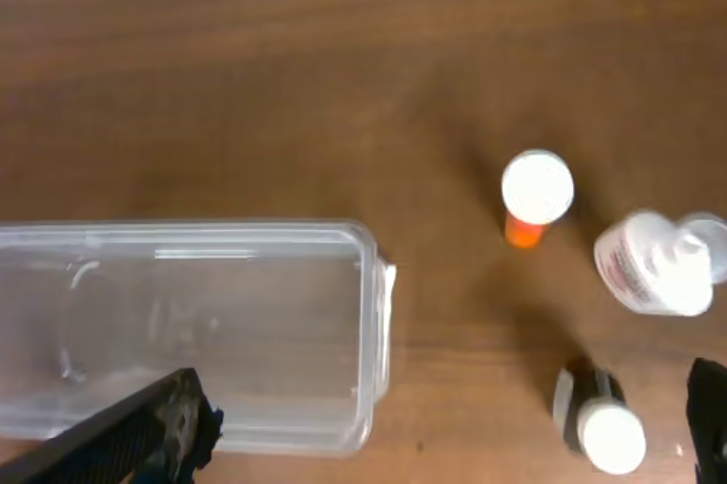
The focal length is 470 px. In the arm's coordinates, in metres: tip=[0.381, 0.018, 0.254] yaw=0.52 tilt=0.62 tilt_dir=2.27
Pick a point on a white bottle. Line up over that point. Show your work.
White bottle: at (663, 259)
Where the gripper would land: (473, 331)
Error right in the picture ≈ 0.100 m
Error up in the picture ≈ 0.042 m
Picture right, in the arm's axes = (cos(yaw), sin(yaw)) = (cos(0.52), sin(0.52)) = (0.868, 0.497)
Picture up, in the arm's axes = (-sin(yaw), cos(yaw)) = (-0.497, 0.868)
Move = error right × picture right + error up × picture up = 0.100 × (0.868, 0.497) + 0.042 × (-0.497, 0.868) = (0.066, 0.086) m
Target = tip + move = (0.381, 0.018) + (0.066, 0.086) = (0.447, 0.104) m
Distance to move = √(0.066² + 0.086²) = 0.108 m
Already lined up (within 0.02 m)? 0.108 ≥ 0.02, so no
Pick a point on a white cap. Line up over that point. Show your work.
White cap: at (538, 184)
Where the gripper would land: (473, 331)
Error right in the picture ≈ 0.037 m
Error up in the picture ≈ 0.077 m
Picture right, in the arm's axes = (cos(yaw), sin(yaw)) = (cos(0.52), sin(0.52)) = (0.868, 0.497)
Picture up, in the arm's axes = (-sin(yaw), cos(yaw)) = (-0.497, 0.868)
Move = error right × picture right + error up × picture up = 0.037 × (0.868, 0.497) + 0.077 × (-0.497, 0.868) = (-0.006, 0.085) m
Target = tip + move = (0.381, 0.018) + (-0.006, 0.085) = (0.375, 0.103) m
Distance to move = √((-0.006)² + 0.085²) = 0.085 m
Already lined up (within 0.02 m)? 0.085 ≥ 0.02, so no
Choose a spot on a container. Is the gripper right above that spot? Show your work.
Container: at (117, 303)
Where the gripper would land: (473, 331)
Error right in the picture ≈ -0.303 m
Error up in the picture ≈ 0.019 m
Picture right, in the arm's axes = (cos(yaw), sin(yaw)) = (cos(0.52), sin(0.52)) = (0.868, 0.497)
Picture up, in the arm's axes = (-sin(yaw), cos(yaw)) = (-0.497, 0.868)
Move = error right × picture right + error up × picture up = -0.303 × (0.868, 0.497) + 0.019 × (-0.497, 0.868) = (-0.272, -0.134) m
Target = tip + move = (0.381, 0.018) + (-0.272, -0.134) = (0.109, -0.116) m
Distance to move = √((-0.272)² + (-0.134)²) = 0.303 m
Lined up (within 0.02 m)? 0.303 ≥ 0.02, so no
